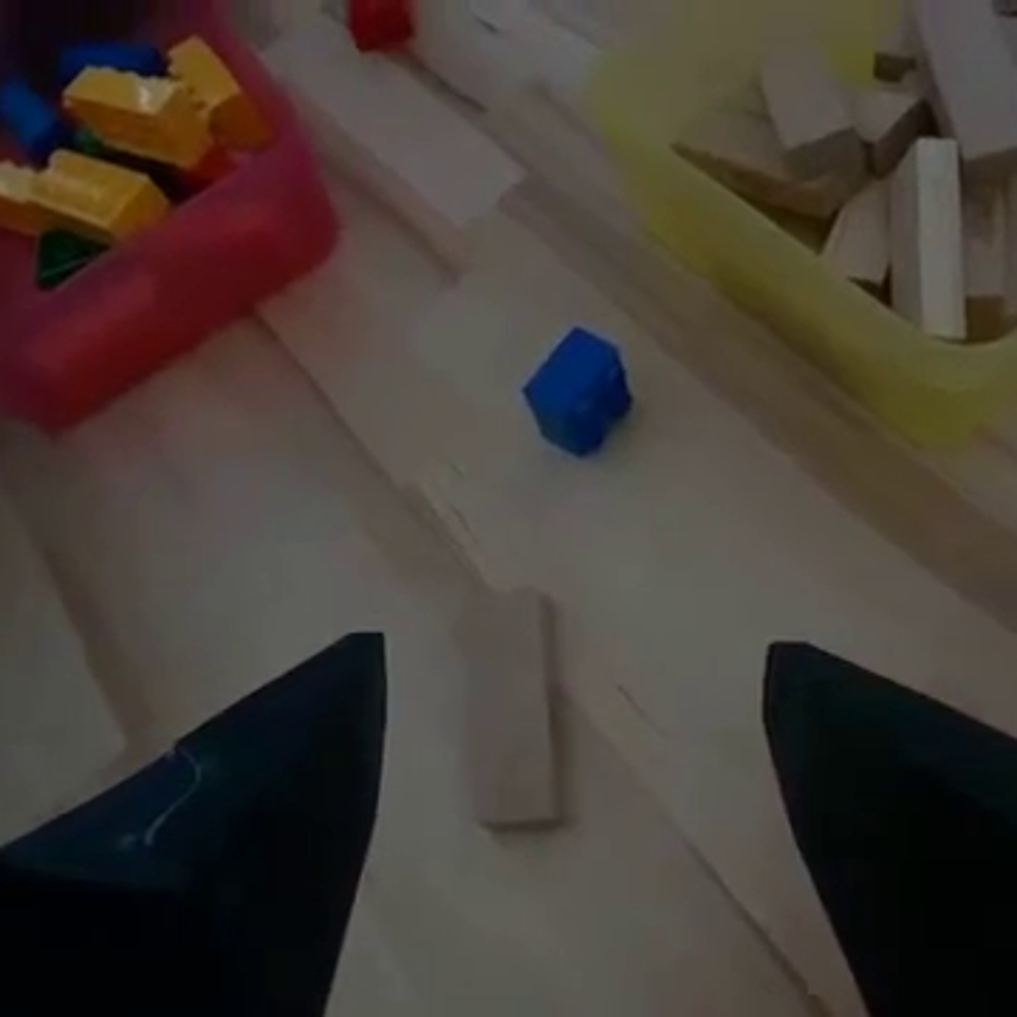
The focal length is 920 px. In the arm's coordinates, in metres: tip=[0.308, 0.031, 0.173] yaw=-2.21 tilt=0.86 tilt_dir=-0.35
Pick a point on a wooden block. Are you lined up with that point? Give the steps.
Wooden block: at (512, 704)
Going straight down, the gripper lands at: (733, 845)
Offset right in the image ≈ -0.063 m
Offset up in the image ≈ 0.043 m
Image right, in the arm's axes = (cos(yaw), sin(yaw)) = (cos(-2.21), sin(-2.21)) = (-0.597, -0.803)
Image up, in the arm's axes = (-sin(yaw), cos(yaw)) = (0.803, -0.597)
Move = offset right × image right + offset up × image up = -0.063 × (-0.597, -0.803) + 0.043 × (0.803, -0.597) = (0.072, 0.025) m
Goal = tip + move = (0.308, 0.031) + (0.072, 0.025) = (0.380, 0.056) m
Length of the move = √(0.072² + 0.025²) = 0.076 m
Lined up (within 0.02 m)? 0.076 ≥ 0.02, so no
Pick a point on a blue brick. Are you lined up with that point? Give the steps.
Blue brick: at (574, 394)
Going straight down, the gripper lands at: (733, 845)
Offset right in the image ≈ -0.035 m
Offset up in the image ≈ 0.145 m
Image right, in the arm's axes = (cos(yaw), sin(yaw)) = (cos(-2.21), sin(-2.21)) = (-0.597, -0.803)
Image up, in the arm's axes = (-sin(yaw), cos(yaw)) = (0.803, -0.597)
Move = offset right × image right + offset up × image up = -0.035 × (-0.597, -0.803) + 0.145 × (0.803, -0.597) = (0.137, -0.058) m
Goal = tip + move = (0.308, 0.031) + (0.137, -0.058) = (0.445, -0.027) m
Length of the move = √(0.137² + (-0.058)²) = 0.149 m
Lined up (within 0.02 m)? 0.149 ≥ 0.02, so no
